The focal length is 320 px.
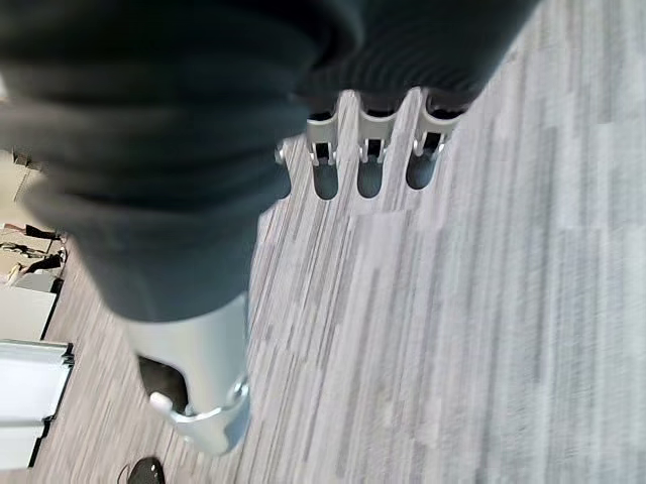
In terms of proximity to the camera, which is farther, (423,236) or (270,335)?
(270,335)

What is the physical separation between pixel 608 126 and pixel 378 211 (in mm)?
487

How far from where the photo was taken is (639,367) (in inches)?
18.26

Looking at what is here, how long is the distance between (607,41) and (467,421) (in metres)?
0.78

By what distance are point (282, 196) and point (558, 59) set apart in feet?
2.88

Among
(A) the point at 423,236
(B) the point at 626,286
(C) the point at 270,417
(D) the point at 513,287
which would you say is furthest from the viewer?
(C) the point at 270,417

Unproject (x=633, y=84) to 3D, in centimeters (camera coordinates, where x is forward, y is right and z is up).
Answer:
(55.2, 57.9, 31.1)

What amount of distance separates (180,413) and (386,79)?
9.3cm

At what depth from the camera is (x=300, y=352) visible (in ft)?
3.21

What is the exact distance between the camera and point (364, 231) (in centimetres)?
91.4

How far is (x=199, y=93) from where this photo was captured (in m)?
0.05

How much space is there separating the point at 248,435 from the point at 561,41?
132.9 centimetres

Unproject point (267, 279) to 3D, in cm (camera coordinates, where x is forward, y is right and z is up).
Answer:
(119.9, -15.3, -8.2)

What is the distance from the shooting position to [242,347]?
0.269ft

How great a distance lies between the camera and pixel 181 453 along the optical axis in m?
1.31

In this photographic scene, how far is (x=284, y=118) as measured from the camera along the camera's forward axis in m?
0.06

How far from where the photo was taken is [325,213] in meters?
1.05

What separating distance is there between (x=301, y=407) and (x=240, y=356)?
0.93m

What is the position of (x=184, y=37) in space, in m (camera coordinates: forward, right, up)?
(0.042, -0.017, 0.029)

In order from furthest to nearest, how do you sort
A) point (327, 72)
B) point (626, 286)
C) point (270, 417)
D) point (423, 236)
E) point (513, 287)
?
point (270, 417) → point (423, 236) → point (513, 287) → point (626, 286) → point (327, 72)

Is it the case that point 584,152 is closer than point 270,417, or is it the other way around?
point 584,152

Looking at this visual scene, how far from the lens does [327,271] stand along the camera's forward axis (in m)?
0.98

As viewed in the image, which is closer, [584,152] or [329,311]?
[584,152]
